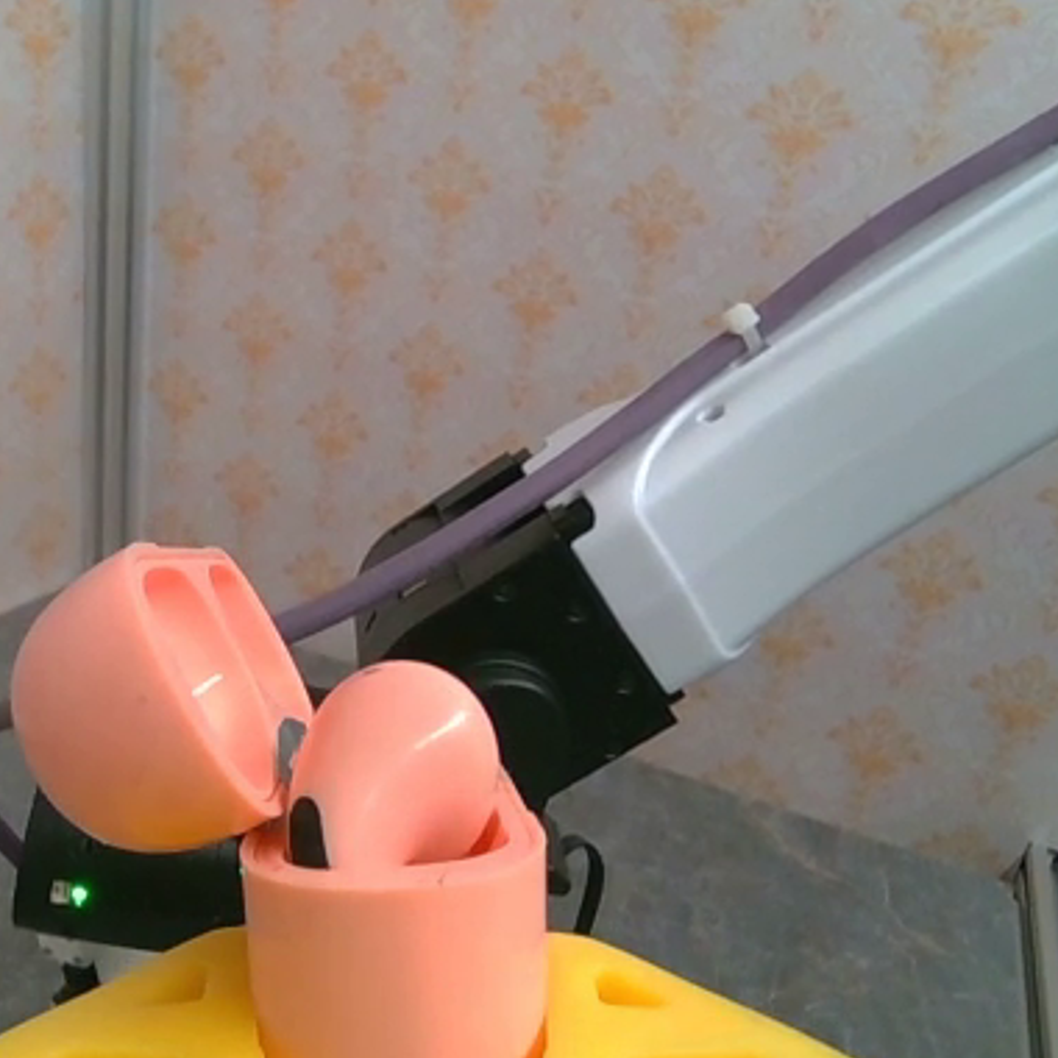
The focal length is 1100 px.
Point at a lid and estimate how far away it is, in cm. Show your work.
Position in the image: (160, 683)
Opposite edges: (92, 570), (219, 837)
Span in the image = sqrt((219 - 92)^2 + (837 - 570)^2) = 296 px
True span ≈ 1.9 cm
Depth = focal length * true span / span in the image = 1100 * 1.9 / 296 = 7.1 cm
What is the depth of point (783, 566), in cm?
24.6
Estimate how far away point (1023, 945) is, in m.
0.602
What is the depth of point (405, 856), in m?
0.072
